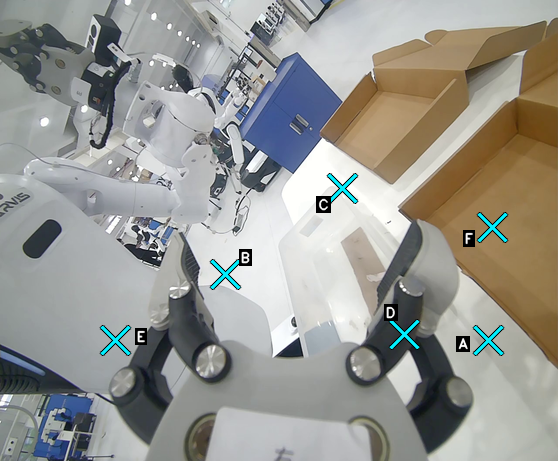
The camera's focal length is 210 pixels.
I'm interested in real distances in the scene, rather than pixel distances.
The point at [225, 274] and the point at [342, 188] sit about 241 centimeters from each other.
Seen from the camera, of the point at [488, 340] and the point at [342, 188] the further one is the point at [342, 188].
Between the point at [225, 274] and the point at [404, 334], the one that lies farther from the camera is the point at [225, 274].
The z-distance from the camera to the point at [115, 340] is 29 centimeters.
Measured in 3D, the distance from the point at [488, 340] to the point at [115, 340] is 51 centimeters.
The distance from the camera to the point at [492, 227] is 28 centimeters.
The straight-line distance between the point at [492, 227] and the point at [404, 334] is 33 centimeters.
